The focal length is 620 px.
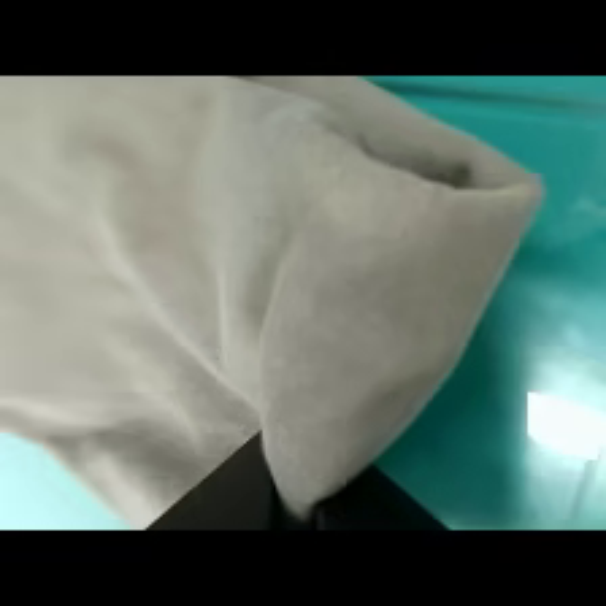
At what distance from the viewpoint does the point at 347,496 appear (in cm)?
11.7

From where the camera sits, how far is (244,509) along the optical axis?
113mm

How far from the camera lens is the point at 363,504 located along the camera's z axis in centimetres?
11.3

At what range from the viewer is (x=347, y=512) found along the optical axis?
11.1 cm

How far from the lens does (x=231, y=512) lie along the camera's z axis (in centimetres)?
11.1

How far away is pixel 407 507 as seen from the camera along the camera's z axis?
4.43 inches

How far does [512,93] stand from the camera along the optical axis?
0.599ft

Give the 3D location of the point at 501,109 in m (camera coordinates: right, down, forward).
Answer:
(0.071, -0.067, 0.185)

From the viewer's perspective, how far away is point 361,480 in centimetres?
12.3

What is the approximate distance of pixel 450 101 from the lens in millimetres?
191

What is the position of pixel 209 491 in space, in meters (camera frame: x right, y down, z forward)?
(-0.010, 0.030, 0.120)

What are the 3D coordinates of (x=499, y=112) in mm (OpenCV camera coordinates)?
(70, -67, 185)
